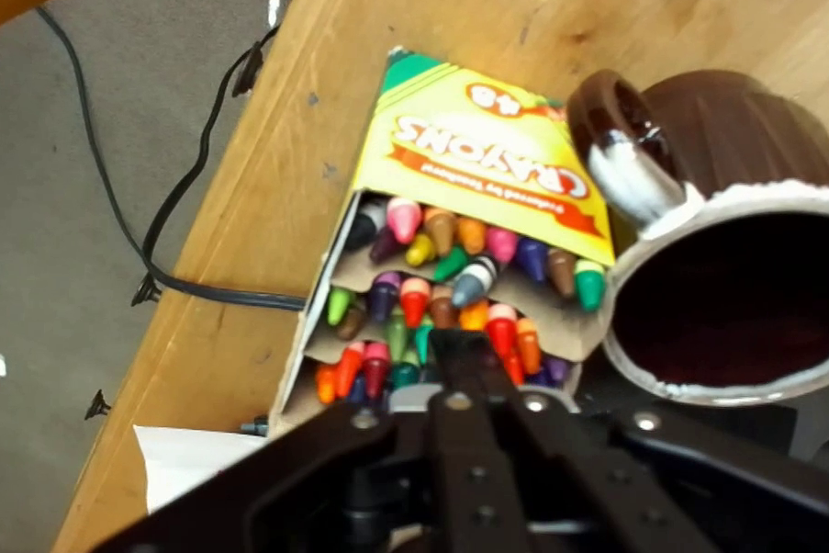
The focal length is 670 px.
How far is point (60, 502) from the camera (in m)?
2.378
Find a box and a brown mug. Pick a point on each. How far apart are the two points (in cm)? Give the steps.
Box: pixel (468, 152), depth: about 19.4 cm
Brown mug: pixel (762, 299), depth: about 19.5 cm
Difference in the image plane: about 9.5 cm
Depth difference = 19.5 - 19.4 = 0.1 cm
Distance = sqrt(difference in the image plane^2 + depth difference^2) = sqrt(9.5^2 + 0.1^2) = 9.5 cm
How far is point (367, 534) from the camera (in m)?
0.123
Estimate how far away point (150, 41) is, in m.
1.094
